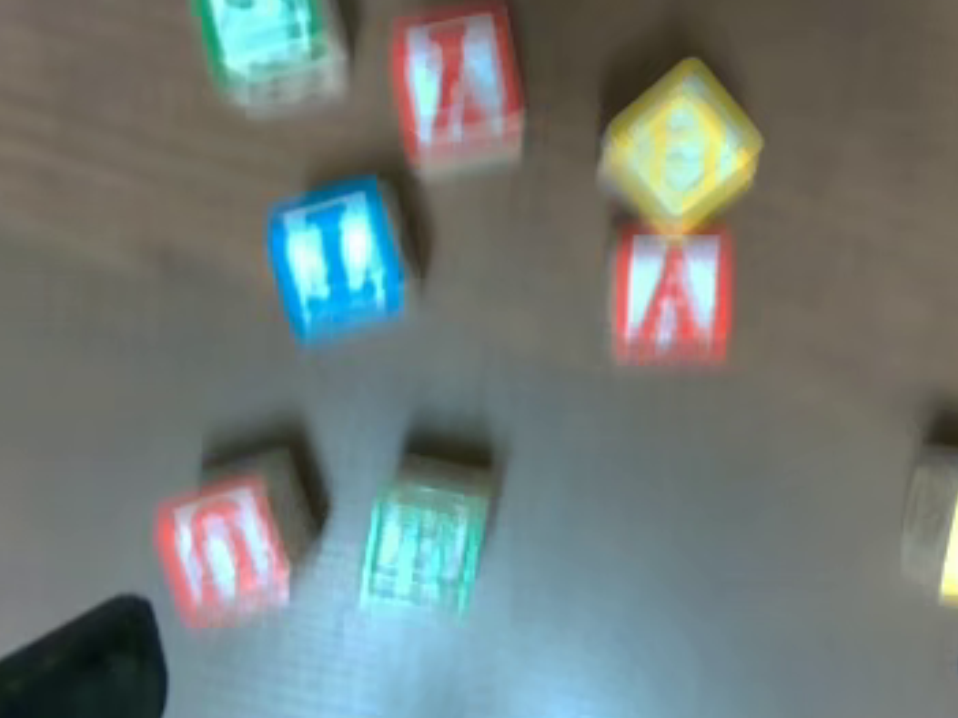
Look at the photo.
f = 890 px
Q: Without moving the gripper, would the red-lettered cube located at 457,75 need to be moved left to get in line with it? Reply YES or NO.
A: NO
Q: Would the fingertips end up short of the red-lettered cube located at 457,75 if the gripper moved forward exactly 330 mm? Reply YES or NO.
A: NO
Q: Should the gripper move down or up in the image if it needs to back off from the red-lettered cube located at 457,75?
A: Down
